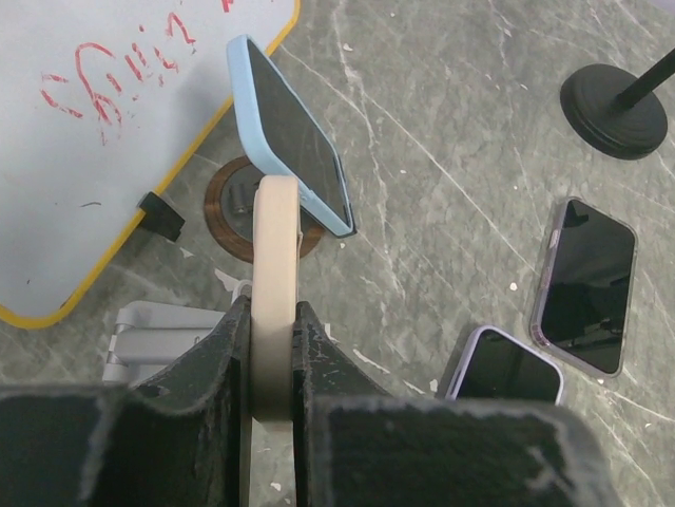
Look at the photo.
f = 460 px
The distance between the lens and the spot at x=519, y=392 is 13.2 inches.
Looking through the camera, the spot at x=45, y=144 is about 9.3 inches away.
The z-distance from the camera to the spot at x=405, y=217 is 15.0 inches.
